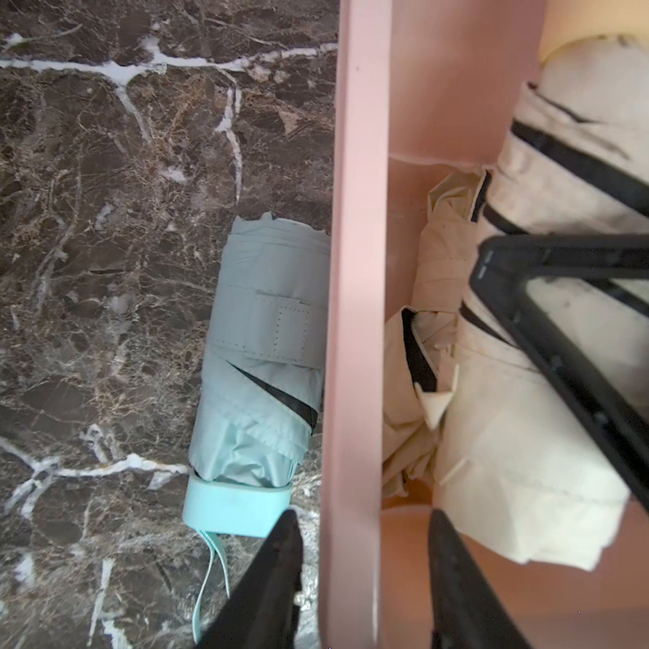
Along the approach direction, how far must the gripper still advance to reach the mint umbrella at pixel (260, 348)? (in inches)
Roughly 3.8 in ahead of the tips.
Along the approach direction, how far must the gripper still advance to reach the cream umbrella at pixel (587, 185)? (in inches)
Roughly 1.3 in ahead of the tips.
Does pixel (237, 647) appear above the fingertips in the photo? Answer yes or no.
No.
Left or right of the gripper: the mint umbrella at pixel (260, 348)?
For the mint umbrella at pixel (260, 348), it's left.
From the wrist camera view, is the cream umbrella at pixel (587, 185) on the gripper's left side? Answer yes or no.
no
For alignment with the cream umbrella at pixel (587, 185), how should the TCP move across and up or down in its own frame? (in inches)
You'd move 2.2 in to the right and 3.0 in up.
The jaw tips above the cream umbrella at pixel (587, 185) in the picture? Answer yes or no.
No.
